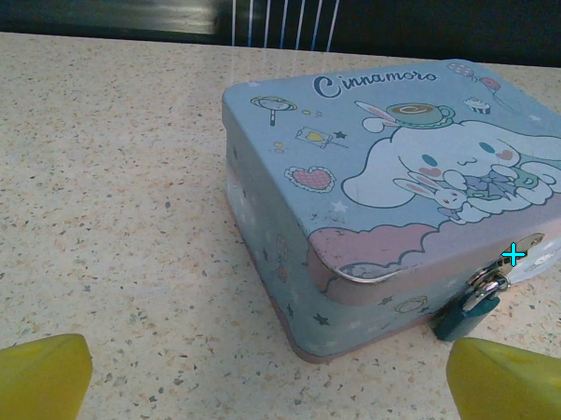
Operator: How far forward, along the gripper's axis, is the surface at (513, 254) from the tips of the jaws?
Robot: 58 millimetres.
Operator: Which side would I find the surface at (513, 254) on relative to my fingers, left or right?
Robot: Right.
